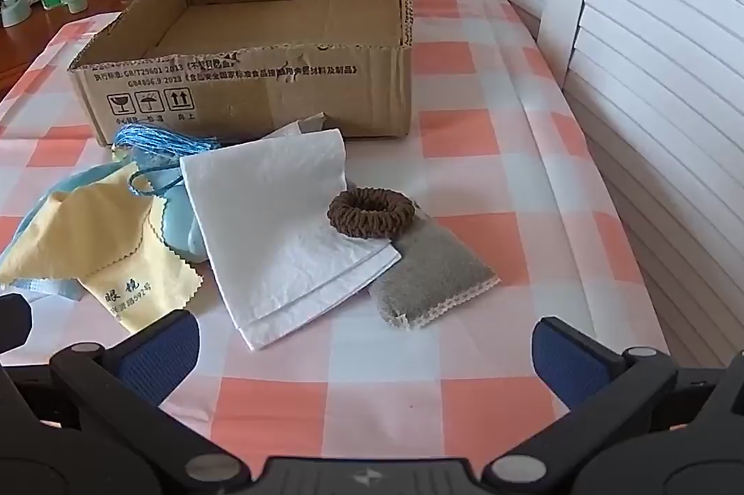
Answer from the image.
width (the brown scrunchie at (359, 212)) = 48 millimeters
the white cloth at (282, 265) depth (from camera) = 281 millimeters
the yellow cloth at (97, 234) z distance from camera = 284 millimeters
